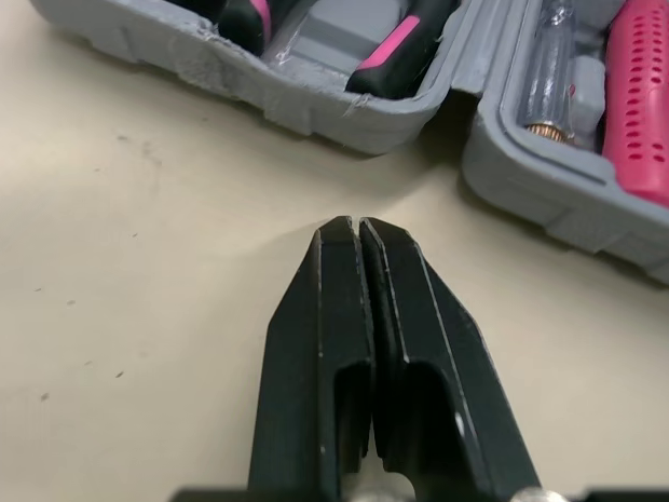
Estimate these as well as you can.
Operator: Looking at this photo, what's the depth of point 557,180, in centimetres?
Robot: 9.1 cm.
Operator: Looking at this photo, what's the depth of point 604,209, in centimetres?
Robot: 9.3 cm.
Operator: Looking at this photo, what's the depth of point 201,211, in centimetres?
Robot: 10.6 cm.
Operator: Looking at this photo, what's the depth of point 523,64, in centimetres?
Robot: 10.9 cm.
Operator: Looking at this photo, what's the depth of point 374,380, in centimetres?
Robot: 5.8 cm.
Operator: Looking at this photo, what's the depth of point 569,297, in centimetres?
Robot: 10.2 cm.
